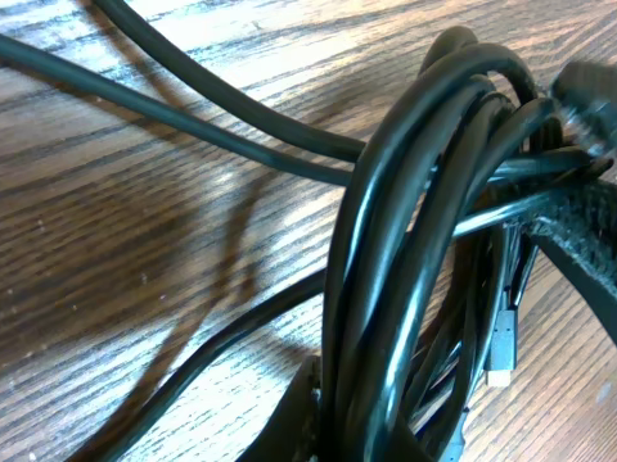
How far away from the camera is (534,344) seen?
17.5 cm

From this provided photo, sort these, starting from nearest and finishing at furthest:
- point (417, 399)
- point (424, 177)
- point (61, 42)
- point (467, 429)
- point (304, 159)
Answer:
point (424, 177), point (61, 42), point (304, 159), point (417, 399), point (467, 429)

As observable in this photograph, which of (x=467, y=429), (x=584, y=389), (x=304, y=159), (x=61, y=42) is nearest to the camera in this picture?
(x=61, y=42)

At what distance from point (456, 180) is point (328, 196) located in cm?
5.7

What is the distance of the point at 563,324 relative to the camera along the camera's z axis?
181 millimetres

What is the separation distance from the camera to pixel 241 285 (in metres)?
0.114

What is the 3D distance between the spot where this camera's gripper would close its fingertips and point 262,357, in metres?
0.033

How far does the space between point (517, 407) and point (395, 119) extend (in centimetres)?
16.9

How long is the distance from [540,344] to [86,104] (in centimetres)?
18.9

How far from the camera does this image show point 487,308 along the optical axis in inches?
5.11

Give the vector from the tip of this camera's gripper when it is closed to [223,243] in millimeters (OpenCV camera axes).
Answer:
(-29, -31, 14)

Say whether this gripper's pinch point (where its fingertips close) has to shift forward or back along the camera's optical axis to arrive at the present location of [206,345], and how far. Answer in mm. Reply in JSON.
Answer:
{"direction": "forward", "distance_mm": 18}

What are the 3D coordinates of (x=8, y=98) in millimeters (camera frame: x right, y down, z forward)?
(-58, -26, 86)

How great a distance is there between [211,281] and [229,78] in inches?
1.99

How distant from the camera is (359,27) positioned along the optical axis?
0.112 metres

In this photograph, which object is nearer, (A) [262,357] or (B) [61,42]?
(B) [61,42]

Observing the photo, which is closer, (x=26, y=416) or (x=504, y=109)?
(x=504, y=109)

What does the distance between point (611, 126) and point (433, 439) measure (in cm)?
11.4

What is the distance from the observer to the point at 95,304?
10.0 centimetres

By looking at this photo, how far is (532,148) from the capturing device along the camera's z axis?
0.319 feet

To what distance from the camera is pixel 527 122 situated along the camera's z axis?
7.9 centimetres

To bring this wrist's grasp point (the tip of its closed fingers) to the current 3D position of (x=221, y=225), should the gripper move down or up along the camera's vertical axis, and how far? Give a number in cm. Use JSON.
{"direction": "up", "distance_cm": 3.5}

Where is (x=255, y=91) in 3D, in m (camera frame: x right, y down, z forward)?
(-0.013, -0.034, 0.104)

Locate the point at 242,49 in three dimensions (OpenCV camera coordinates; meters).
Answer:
(-0.016, -0.043, 0.101)

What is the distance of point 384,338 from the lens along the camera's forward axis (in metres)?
0.061

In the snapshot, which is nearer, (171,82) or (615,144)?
(615,144)
